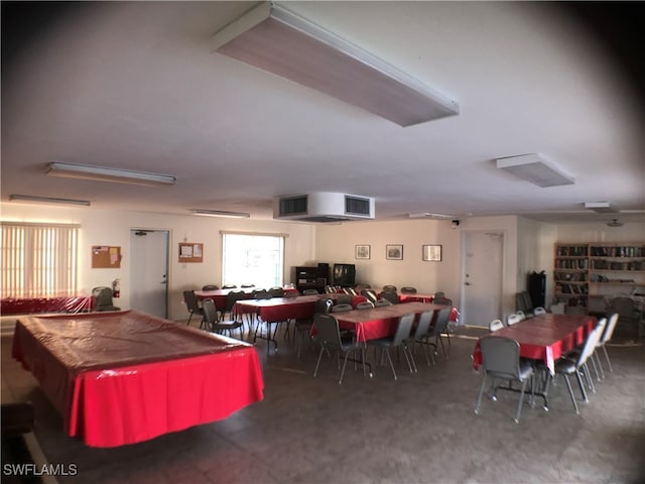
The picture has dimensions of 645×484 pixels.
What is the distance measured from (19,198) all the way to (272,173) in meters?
4.58

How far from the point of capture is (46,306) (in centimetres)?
732

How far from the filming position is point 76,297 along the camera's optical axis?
7570 millimetres

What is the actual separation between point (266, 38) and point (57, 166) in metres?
3.30

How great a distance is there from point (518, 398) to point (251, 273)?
7779 mm

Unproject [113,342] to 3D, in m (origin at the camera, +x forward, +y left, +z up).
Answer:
(3.83, 1.97, -0.94)

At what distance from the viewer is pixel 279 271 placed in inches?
464

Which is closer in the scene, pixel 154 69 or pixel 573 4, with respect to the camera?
pixel 573 4

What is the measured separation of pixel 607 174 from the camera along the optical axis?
13.8 feet

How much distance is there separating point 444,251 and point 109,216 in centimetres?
766

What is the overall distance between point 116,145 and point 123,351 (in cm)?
172

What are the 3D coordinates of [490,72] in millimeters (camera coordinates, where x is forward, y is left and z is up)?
(1888, -777, 787)

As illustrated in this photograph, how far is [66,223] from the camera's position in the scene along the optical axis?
812 centimetres

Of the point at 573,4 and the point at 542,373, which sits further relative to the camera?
the point at 542,373

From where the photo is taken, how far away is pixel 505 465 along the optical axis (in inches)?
123

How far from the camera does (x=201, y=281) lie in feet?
33.0

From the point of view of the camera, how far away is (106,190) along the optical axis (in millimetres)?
5715

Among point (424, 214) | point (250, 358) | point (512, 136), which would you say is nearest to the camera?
point (512, 136)

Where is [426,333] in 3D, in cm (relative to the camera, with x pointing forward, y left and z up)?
(614, -157, -137)

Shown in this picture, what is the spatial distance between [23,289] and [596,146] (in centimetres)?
901

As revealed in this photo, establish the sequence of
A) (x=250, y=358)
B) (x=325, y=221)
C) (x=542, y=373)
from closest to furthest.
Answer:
(x=250, y=358)
(x=542, y=373)
(x=325, y=221)

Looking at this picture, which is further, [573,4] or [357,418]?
[357,418]

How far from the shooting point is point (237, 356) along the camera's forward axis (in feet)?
11.3
